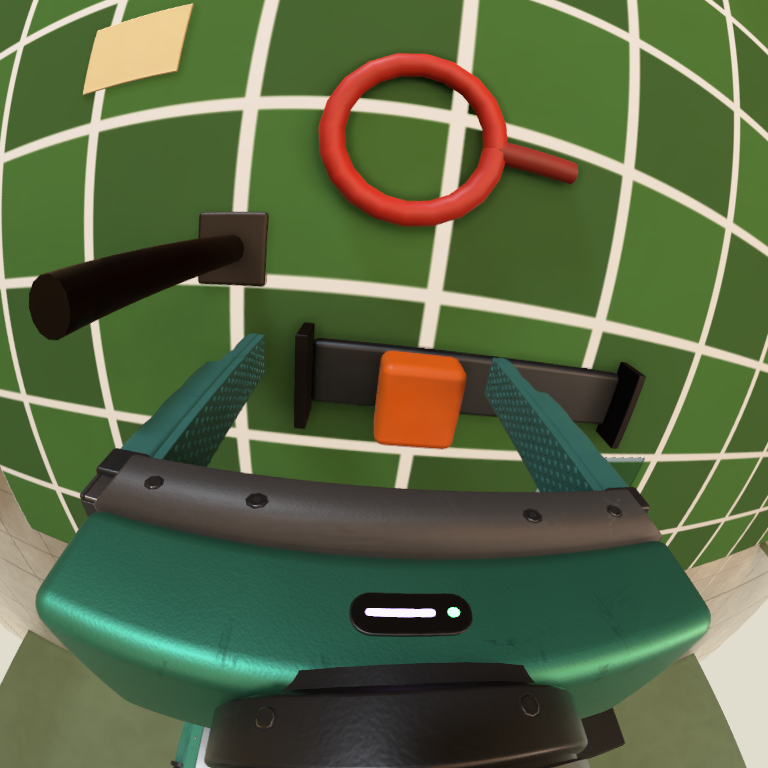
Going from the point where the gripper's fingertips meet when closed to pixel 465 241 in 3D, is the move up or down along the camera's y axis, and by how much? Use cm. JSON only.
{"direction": "up", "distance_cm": 8.1}

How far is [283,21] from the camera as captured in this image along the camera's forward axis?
0.502 feet

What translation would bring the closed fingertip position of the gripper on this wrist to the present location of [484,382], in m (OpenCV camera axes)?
(0.074, 0.010, 0.048)

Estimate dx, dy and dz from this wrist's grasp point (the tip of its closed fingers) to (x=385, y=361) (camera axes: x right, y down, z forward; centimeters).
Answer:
(0.4, -0.2, 0.6)

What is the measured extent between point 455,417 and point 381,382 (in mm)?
49

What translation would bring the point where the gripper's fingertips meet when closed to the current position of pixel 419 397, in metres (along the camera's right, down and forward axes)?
(0.023, 0.018, 0.004)

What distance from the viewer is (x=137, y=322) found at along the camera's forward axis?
0.24 m

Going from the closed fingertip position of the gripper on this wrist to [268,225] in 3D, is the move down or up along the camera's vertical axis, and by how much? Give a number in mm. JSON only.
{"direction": "up", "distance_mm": 90}

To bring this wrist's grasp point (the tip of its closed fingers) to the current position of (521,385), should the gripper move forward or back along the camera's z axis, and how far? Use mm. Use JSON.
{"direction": "back", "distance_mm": 35}

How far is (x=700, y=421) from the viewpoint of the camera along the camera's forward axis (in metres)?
0.29

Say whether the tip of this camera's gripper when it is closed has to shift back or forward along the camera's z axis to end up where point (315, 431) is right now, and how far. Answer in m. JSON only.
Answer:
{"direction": "forward", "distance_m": 0.070}

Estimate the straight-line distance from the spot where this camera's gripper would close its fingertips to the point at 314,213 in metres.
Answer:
0.10

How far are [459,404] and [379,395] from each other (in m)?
0.05

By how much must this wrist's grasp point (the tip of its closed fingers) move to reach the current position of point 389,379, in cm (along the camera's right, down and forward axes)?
(0.6, 0.8, 0.0)

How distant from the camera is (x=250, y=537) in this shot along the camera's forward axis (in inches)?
2.38

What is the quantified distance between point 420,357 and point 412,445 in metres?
0.05

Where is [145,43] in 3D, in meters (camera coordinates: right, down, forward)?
(-0.169, -0.241, 0.144)

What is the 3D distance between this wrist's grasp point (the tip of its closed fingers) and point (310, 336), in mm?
51

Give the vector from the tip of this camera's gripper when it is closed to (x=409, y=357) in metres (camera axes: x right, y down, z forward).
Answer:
(0.018, -0.005, 0.011)

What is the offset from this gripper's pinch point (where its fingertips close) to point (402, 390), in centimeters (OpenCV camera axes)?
(1.4, 1.4, 0.2)
